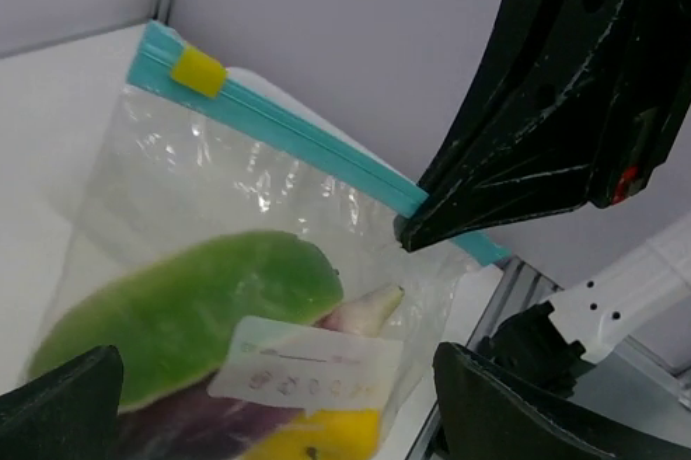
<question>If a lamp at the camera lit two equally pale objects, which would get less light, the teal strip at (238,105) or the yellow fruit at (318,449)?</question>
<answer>The yellow fruit.</answer>
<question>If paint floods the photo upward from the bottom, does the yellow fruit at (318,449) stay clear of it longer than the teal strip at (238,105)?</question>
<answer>No.</answer>
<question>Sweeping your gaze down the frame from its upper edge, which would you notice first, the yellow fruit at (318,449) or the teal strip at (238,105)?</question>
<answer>The teal strip.</answer>
